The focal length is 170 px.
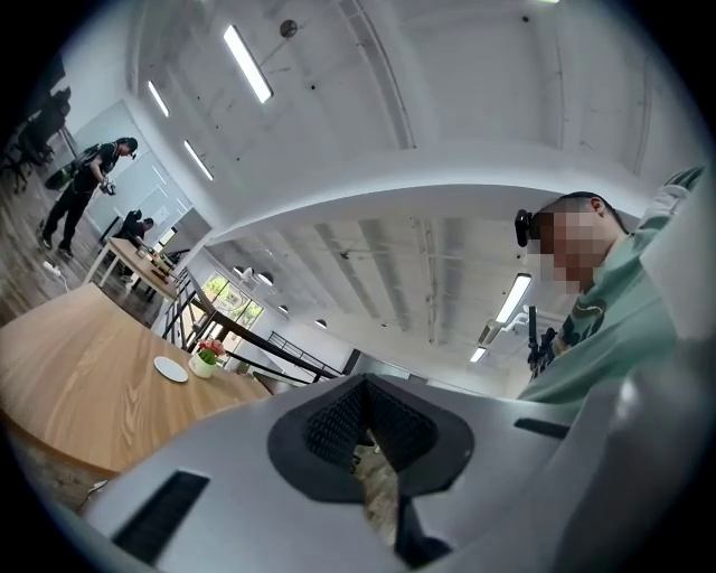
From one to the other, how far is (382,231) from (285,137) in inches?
100.18

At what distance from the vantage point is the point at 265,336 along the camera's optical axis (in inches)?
325.94

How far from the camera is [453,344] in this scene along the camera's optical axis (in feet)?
16.461

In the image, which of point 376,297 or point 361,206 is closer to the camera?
point 361,206

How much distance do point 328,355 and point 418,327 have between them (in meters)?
4.080

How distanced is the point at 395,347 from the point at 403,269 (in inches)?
147.78

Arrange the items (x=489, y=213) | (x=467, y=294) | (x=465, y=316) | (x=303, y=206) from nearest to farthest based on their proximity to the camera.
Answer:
1. (x=489, y=213)
2. (x=303, y=206)
3. (x=467, y=294)
4. (x=465, y=316)

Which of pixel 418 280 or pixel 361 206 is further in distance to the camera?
pixel 418 280

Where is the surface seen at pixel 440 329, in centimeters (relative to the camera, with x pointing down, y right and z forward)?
(125.9, 241.7, 475.9)

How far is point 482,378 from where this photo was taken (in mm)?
4491

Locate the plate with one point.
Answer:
(169,368)

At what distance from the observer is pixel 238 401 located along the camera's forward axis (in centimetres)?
61.3

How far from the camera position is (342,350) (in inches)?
277.26

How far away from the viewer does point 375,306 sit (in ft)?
20.772

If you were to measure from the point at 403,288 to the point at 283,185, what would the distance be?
3856 mm

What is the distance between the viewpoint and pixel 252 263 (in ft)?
23.785

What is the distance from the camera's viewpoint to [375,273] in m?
4.575

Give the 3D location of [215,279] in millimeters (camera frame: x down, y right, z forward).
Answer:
(-393, -6437, 6168)
